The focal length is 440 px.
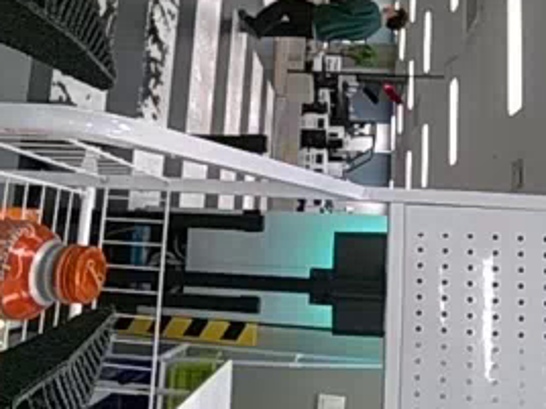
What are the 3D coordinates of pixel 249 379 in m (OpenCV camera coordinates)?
(-0.110, 0.847, 2.145)

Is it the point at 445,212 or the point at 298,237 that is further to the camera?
the point at 298,237

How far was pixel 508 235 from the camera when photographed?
1.429ft

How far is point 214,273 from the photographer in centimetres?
141.4

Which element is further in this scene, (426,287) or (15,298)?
(426,287)

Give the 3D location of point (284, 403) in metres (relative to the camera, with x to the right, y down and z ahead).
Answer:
(0.056, 0.942, 2.088)

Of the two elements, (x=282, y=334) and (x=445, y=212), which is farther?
(x=282, y=334)

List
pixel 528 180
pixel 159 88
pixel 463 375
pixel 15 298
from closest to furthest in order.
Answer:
pixel 15 298 → pixel 463 375 → pixel 159 88 → pixel 528 180

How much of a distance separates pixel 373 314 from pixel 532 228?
39.24 inches

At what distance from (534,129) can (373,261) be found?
3.013m

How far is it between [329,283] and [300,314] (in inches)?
33.01

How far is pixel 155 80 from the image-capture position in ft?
9.023

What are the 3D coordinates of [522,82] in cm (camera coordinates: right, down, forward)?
(227.9, -111.5, 389.8)

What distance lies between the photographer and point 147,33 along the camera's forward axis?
261.8 centimetres

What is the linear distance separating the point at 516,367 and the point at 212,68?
373.8cm

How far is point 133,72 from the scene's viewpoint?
99.27 inches

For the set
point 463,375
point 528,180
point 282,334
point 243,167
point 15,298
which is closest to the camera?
point 15,298

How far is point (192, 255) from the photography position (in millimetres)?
2282

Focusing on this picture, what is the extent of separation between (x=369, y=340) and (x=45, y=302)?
1.950 metres

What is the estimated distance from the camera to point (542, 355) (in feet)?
1.380

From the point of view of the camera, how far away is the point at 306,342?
211.6 centimetres

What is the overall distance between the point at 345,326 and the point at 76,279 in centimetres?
125.9

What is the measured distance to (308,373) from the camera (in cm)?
207.9
